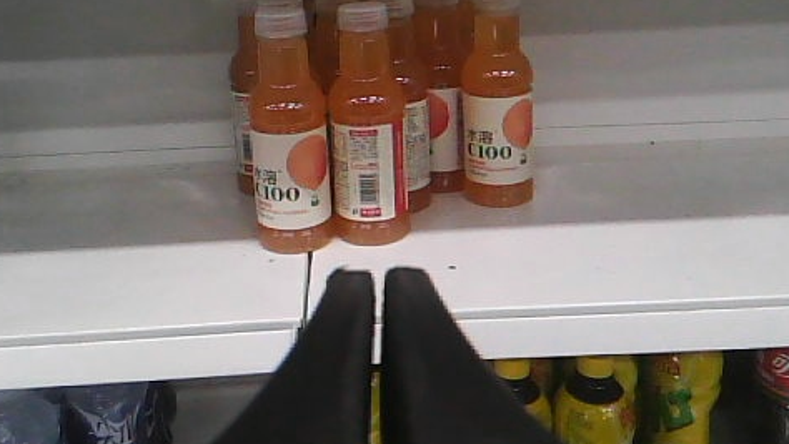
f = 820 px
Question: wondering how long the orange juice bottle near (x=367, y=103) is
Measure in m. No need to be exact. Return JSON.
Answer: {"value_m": 0.20}

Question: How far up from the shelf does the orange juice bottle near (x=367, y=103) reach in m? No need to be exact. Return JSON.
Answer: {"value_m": 0.19}

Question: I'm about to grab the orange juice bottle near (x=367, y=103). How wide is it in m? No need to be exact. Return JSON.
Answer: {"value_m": 0.06}

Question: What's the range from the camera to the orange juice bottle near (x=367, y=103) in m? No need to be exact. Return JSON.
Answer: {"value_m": 0.65}

